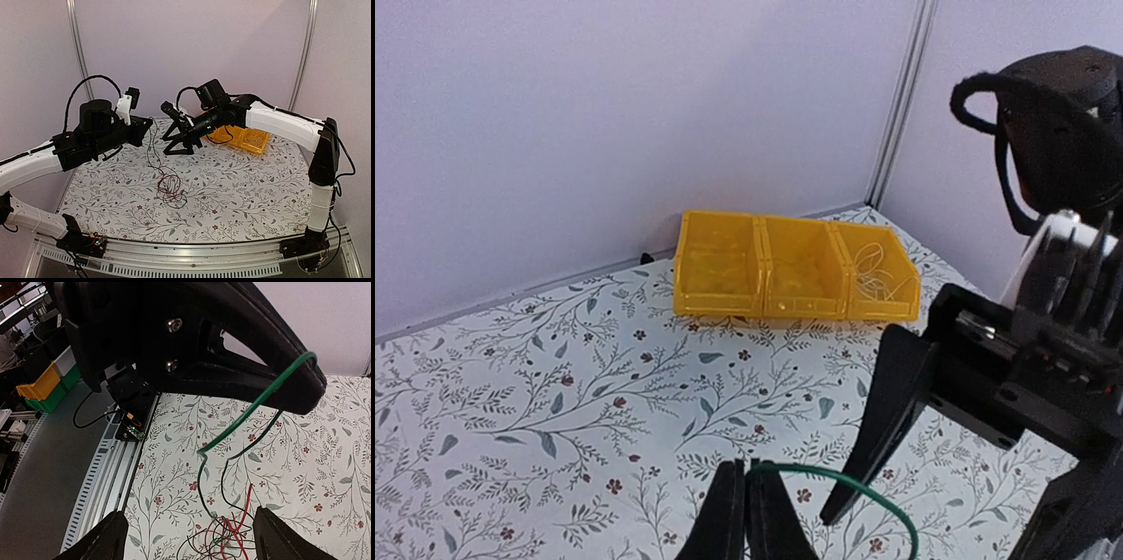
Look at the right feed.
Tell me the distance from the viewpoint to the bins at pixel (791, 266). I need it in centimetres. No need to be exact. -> 66
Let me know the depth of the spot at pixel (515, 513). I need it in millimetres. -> 308
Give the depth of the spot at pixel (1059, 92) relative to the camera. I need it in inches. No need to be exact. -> 4
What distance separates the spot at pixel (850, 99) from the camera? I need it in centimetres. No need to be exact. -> 71
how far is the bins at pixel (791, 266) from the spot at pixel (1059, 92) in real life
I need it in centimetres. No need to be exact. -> 56
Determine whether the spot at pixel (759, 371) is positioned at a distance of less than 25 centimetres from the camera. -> no
